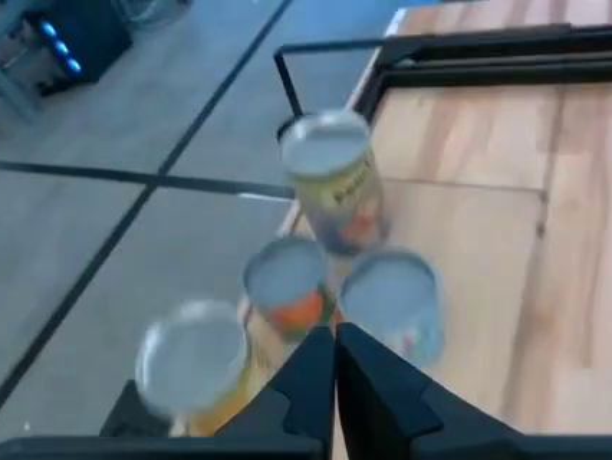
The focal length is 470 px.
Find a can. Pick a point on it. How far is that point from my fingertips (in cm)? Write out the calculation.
Where the fingertips would meet: pixel (330, 344), depth ≈ 11.0 cm
Can: pixel (326, 151), depth ≈ 31.8 cm
Ahead = object depth - fingertip depth = 31.8 - 11.0 = 20.8 cm
Right of the fingertips ≈ 1.7 cm
Down from the fingertips ≈ -9.5 cm
Straight-line distance = sqrt(ahead^2 + right^2 + down^2) = sqrt(20.8^2 + 1.7^2 + (-9.5)^2) = 22.9 cm
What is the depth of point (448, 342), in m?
0.317
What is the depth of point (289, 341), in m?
0.337
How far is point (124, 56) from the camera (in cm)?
299.1
